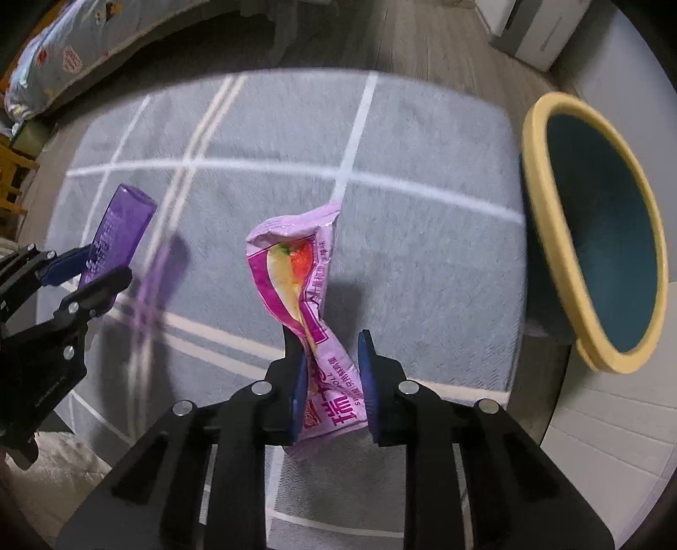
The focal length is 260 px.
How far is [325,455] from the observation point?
5.23 inches

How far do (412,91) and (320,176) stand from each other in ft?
0.36

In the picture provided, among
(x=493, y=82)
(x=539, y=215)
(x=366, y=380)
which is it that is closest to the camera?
(x=366, y=380)

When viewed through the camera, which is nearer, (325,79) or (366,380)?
(366,380)

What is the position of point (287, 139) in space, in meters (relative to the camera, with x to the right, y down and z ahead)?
(-0.033, -0.096, 0.163)

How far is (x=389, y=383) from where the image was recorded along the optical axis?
81 mm

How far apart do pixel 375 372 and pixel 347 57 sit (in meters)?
0.65

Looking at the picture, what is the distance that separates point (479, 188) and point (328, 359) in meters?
0.14

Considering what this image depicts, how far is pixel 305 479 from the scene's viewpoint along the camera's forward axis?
131 mm

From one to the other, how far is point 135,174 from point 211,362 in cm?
18.3

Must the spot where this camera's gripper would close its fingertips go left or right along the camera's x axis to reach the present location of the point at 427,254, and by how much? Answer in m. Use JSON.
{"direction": "right", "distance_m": 0.053}

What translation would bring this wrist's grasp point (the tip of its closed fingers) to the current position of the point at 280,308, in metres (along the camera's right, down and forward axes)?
(-0.024, -0.023, -0.019)

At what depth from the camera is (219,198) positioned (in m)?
0.16

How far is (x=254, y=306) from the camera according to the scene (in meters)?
0.15

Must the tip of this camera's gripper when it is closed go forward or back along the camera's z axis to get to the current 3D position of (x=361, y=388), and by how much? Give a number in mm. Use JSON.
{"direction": "back", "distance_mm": 25}

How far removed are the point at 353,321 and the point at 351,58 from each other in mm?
611

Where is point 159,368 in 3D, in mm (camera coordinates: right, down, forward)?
(-126, 67, 149)

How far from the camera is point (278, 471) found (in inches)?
5.22

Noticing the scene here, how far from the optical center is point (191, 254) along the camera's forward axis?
6.21 inches

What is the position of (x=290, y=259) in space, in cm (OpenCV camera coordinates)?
(-1.9, -0.7, 11.1)

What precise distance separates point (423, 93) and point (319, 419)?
22.8 centimetres

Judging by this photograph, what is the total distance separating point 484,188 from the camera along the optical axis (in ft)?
0.48

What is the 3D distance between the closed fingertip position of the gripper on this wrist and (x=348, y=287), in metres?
0.04

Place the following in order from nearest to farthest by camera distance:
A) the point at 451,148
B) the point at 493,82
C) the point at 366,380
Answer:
the point at 366,380 → the point at 451,148 → the point at 493,82

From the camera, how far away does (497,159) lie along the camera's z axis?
0.483 ft

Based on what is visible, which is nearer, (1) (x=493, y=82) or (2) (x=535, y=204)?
(2) (x=535, y=204)

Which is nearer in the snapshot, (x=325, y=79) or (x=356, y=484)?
(x=356, y=484)
